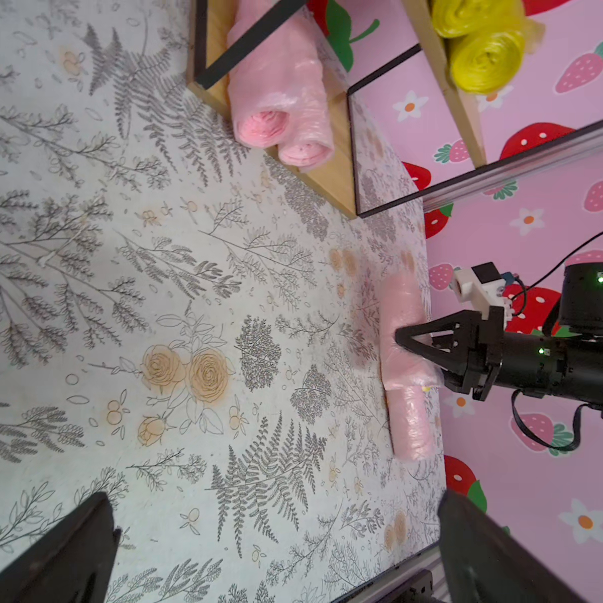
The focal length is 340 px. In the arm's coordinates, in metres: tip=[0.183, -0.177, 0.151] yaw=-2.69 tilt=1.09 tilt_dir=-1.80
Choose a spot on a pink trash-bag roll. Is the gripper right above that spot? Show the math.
Pink trash-bag roll: at (262, 86)
Where the gripper would land: (81, 465)
Offset right in the image ≈ 0.073 m
Offset up in the image ≈ 0.265 m
Image right, in the arm's axes = (cos(yaw), sin(yaw)) = (cos(-2.69), sin(-2.69)) = (-0.900, -0.436)
Image up, in the arm's axes = (-sin(yaw), cos(yaw)) = (0.436, -0.900)
Move = offset right × image right + offset up × image up = 0.073 × (-0.900, -0.436) + 0.265 × (0.436, -0.900) = (0.050, -0.270) m
Target = tip + move = (0.183, -0.177) + (0.050, -0.270) = (0.233, -0.447) m
Length of the move = √(0.050² + (-0.270)²) = 0.275 m
Lined up (within 0.02 m)? 0.275 ≥ 0.02, so no
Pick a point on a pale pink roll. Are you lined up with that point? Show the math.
Pale pink roll: at (410, 428)
Where the gripper would land: (81, 465)
Offset right in the image ≈ 0.404 m
Offset up in the image ≈ 0.011 m
Image right, in the arm's axes = (cos(yaw), sin(yaw)) = (cos(-2.69), sin(-2.69)) = (-0.900, -0.436)
Image up, in the arm's axes = (-sin(yaw), cos(yaw)) = (0.436, -0.900)
Move = offset right × image right + offset up × image up = 0.404 × (-0.900, -0.436) + 0.011 × (0.436, -0.900) = (-0.359, -0.186) m
Target = tip + move = (0.183, -0.177) + (-0.359, -0.186) = (-0.176, -0.363) m
Length of the move = √((-0.359)² + (-0.186)²) = 0.404 m
Lined up (within 0.02 m)? 0.404 ≥ 0.02, so no
